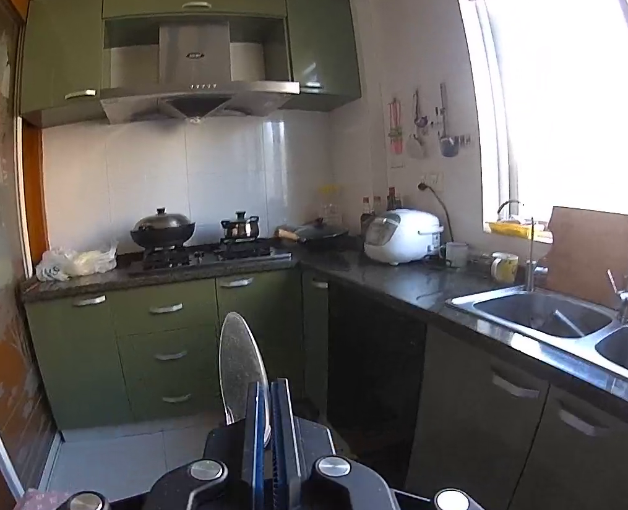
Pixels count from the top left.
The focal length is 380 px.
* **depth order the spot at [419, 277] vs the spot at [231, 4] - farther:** The spot at [231, 4]
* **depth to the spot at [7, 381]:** 3.3 feet
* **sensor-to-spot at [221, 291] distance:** 5.3 feet
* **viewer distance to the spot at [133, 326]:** 4.9 feet
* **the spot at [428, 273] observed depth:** 4.4 feet
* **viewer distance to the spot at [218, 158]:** 6.8 feet
